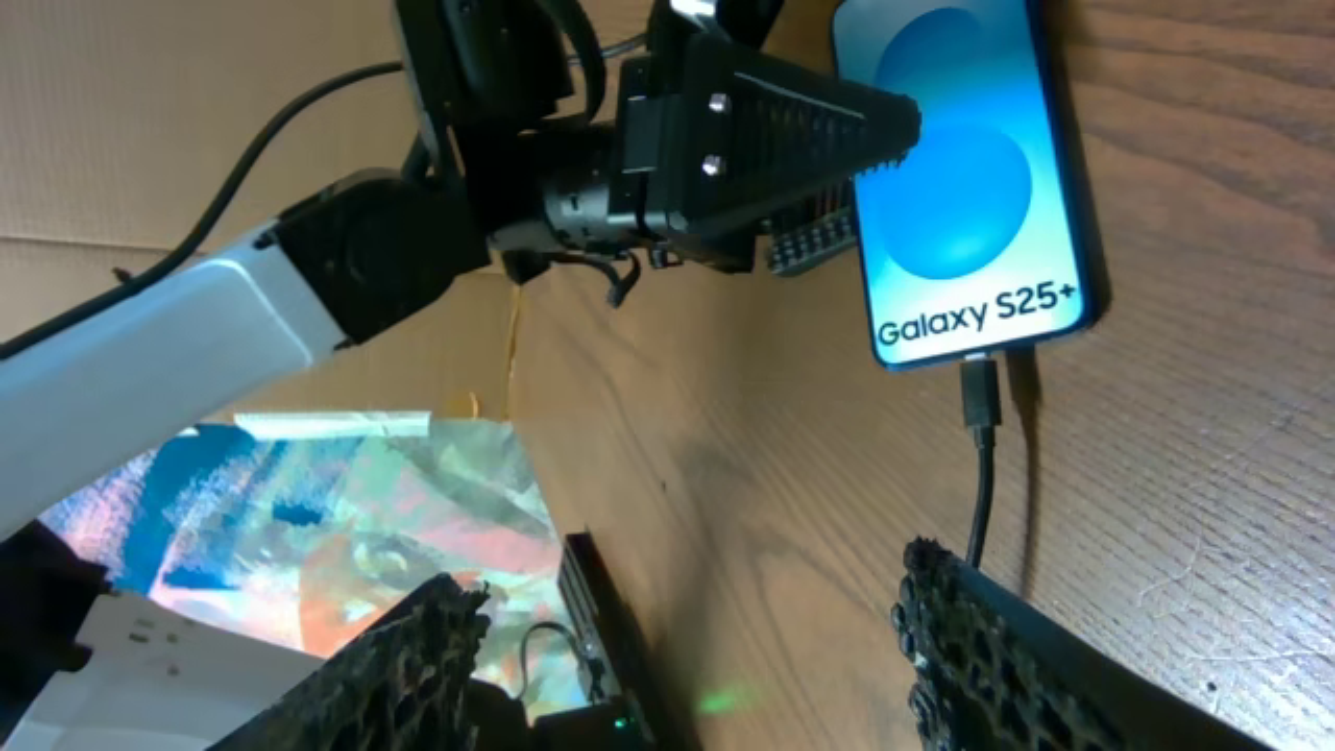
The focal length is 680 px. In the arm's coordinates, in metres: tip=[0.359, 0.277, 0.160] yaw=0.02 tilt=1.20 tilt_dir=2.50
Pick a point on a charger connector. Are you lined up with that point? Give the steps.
Charger connector: at (981, 397)
Spot straight below the gripper: (1273, 569)
Offset right in the image ≈ -0.072 m
Offset up in the image ≈ 0.051 m
Image right, in the arm's axes = (cos(yaw), sin(yaw)) = (cos(0.02), sin(0.02)) = (1.000, 0.020)
Image up, in the arm's axes = (-sin(yaw), cos(yaw)) = (-0.020, 1.000)
Move = offset right · image right + offset up · image up = -0.072 · (1.000, 0.020) + 0.051 · (-0.020, 1.000) = (-0.073, 0.050) m
New position = tip + move = (0.359, 0.277) + (-0.073, 0.050) = (0.286, 0.327) m
Length of the move = √((-0.073)² + 0.050²) = 0.088 m
Lined up (within 0.02 m)? 0.088 ≥ 0.02, so no
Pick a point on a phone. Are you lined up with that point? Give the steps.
Phone: at (964, 188)
Spot straight below the gripper: (1273, 569)
Offset right in the image ≈ -0.066 m
Offset up in the image ≈ 0.126 m
Image right, in the arm's axes = (cos(yaw), sin(yaw)) = (cos(0.02), sin(0.02)) = (1.000, 0.020)
Image up, in the arm's axes = (-sin(yaw), cos(yaw)) = (-0.020, 1.000)
Move = offset right · image right + offset up · image up = -0.066 · (1.000, 0.020) + 0.126 · (-0.020, 1.000) = (-0.069, 0.125) m
New position = tip + move = (0.359, 0.277) + (-0.069, 0.125) = (0.290, 0.402) m
Length of the move = √((-0.069)² + 0.125²) = 0.143 m
Lined up (within 0.02 m)? 0.143 ≥ 0.02, so no
